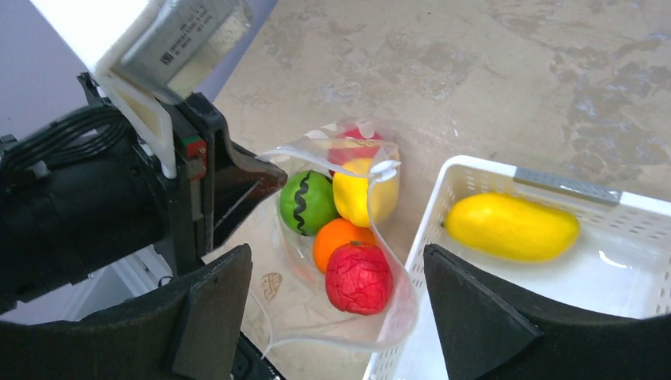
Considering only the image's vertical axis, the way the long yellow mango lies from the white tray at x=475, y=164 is down.
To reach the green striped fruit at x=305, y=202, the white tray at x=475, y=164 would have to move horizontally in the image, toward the left.
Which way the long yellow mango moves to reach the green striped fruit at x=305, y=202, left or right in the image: left.
